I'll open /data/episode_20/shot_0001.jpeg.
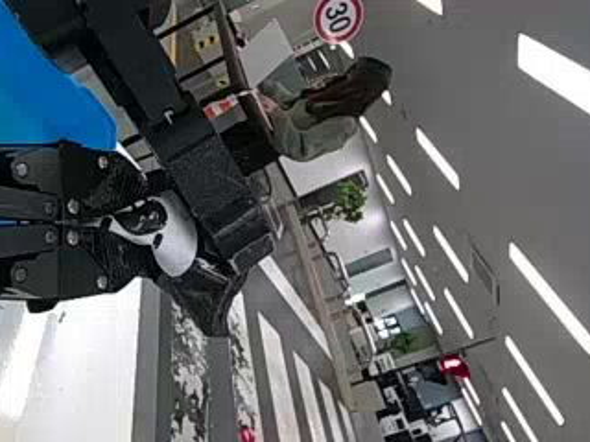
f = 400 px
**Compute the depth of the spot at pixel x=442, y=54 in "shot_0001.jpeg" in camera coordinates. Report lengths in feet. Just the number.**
14.1

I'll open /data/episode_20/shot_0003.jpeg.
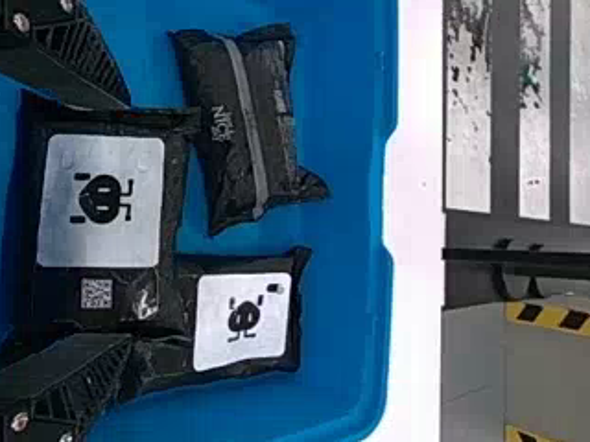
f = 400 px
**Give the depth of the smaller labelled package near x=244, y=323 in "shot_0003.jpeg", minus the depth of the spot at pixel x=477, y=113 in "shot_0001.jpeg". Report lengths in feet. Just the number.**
-12.7

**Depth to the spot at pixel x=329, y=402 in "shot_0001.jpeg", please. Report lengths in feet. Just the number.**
17.5

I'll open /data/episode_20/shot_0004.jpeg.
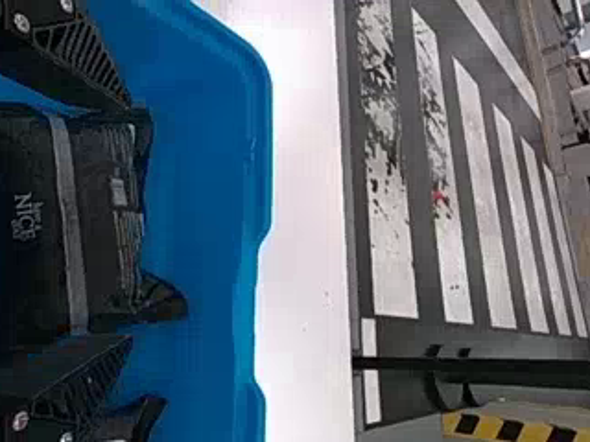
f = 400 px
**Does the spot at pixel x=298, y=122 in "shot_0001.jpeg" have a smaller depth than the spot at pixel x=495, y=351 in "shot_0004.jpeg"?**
Yes.

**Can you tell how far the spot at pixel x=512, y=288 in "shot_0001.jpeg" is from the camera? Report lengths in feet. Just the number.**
15.7

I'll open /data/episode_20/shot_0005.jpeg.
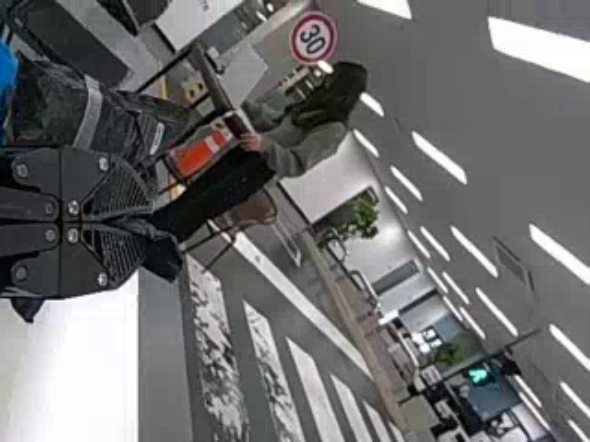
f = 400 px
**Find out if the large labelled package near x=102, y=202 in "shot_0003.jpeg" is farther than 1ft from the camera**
No.

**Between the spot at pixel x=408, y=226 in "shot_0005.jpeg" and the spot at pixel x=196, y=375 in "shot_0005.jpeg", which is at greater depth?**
spot at pixel x=408, y=226 in "shot_0005.jpeg"

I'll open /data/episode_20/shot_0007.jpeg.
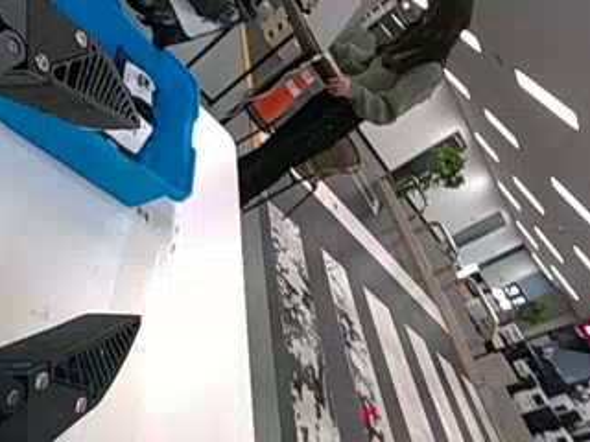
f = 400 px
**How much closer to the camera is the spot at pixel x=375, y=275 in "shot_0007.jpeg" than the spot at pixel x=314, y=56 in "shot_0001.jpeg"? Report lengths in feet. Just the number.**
12.2

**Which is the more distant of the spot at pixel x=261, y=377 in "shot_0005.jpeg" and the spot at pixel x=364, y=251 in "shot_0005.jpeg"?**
spot at pixel x=364, y=251 in "shot_0005.jpeg"

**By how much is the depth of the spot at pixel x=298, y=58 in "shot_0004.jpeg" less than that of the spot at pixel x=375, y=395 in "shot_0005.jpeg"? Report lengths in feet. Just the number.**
18.4

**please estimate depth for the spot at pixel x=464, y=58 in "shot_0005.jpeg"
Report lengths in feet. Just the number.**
12.3

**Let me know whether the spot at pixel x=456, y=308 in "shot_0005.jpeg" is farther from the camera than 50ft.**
No.

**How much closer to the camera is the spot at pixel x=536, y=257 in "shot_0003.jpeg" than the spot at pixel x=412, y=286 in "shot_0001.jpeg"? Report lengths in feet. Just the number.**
22.1

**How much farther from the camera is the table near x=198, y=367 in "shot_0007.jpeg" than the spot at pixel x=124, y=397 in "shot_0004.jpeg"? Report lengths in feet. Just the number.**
0.7

